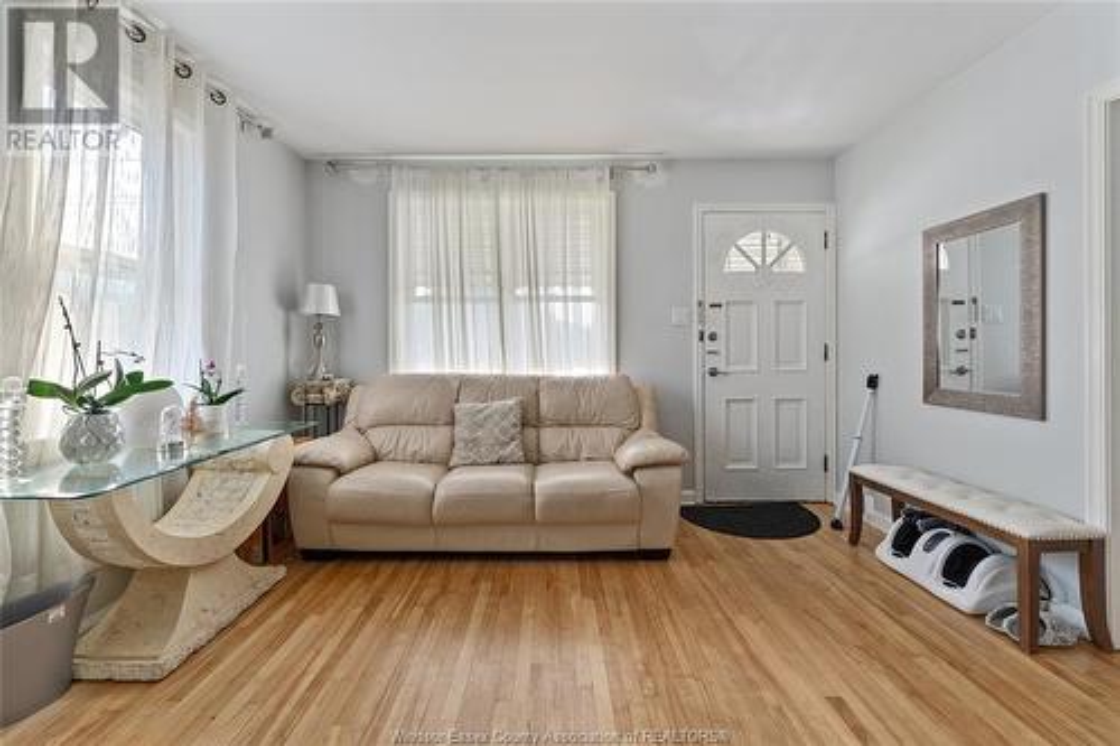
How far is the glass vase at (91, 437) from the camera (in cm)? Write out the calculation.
Endpoints: (58, 440), (124, 440)
Physical span ≈ 21.8 cm
Apparent span = 124 - 58 = 66 px
Focal length ≈ 560 px
Depth = focal length * physical span / apparent span = 560 * 21.8 / 66 = 185.0 cm
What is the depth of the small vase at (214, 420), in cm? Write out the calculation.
Endpoints: (212, 405), (212, 437)
Physical span ≈ 14.3 cm
Apparent span = 437 - 405 = 32 px
Depth = focal length * physical span / apparent span = 560 * 14.3 / 32 = 250.2 cm
